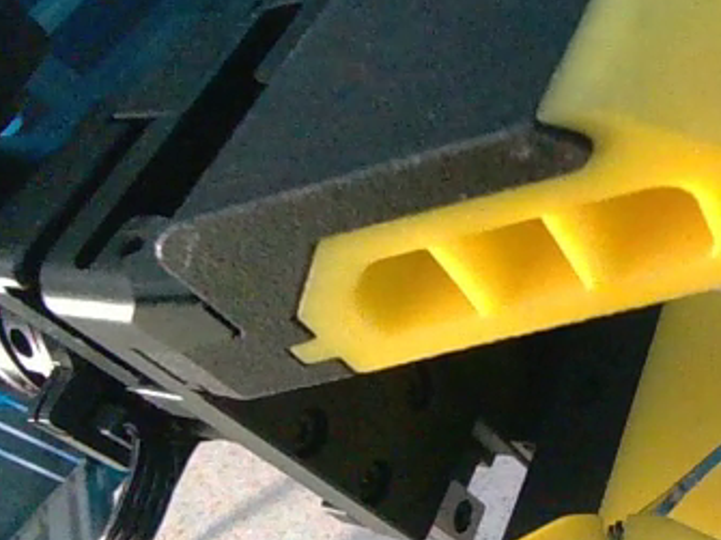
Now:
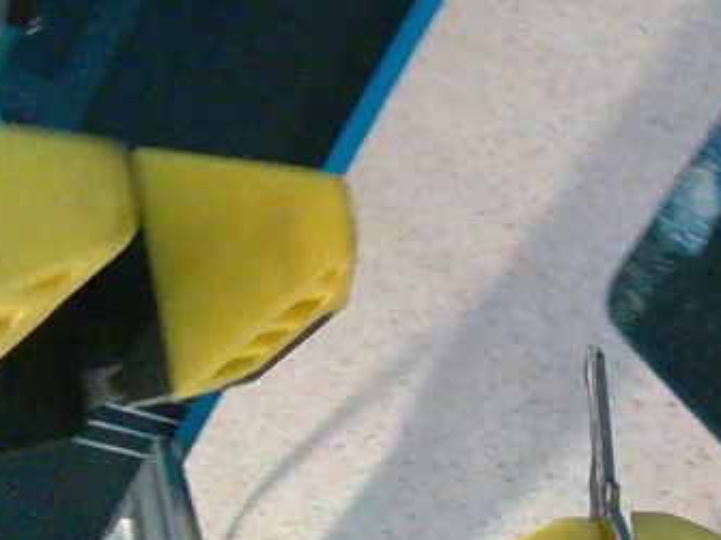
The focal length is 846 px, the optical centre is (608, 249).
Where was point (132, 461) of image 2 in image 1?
[45, 481]
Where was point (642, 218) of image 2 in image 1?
hidden
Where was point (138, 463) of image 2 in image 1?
[53, 485]
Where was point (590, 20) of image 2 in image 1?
hidden
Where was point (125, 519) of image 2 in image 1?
out of view
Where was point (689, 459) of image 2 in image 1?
out of view
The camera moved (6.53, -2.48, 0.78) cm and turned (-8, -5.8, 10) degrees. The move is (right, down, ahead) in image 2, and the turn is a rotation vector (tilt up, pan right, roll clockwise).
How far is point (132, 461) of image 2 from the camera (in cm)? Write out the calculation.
Same point in image 1: (45, 481)
Lens distortion: too large to triangulate
Depth by eye ~ 71.9 cm
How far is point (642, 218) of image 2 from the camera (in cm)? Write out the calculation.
Same point in image 1: hidden, so can't triangulate
Depth by eye ~ 38.2 cm
